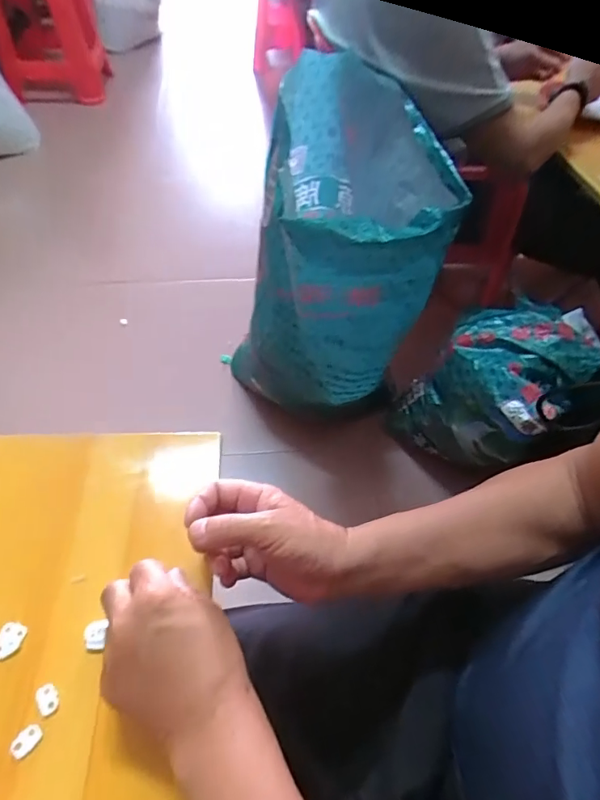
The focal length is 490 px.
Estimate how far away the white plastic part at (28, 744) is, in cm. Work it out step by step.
Opposite edges: (39, 725), (12, 757)
Physical span ≈ 2.8 cm
Span in the image = √((39 - 12)² + (757 - 725)²) = 42 px
Depth = focal length · physical span / span in the image = 490 · 2.8 / 42 = 32.7 cm
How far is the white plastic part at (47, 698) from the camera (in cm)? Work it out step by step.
Opposite edges: (47, 683), (47, 717)
Physical span ≈ 2.4 cm
Span in the image = 717 - 683 = 34 px
Depth = focal length · physical span / span in the image = 490 · 2.4 / 34 = 34.6 cm
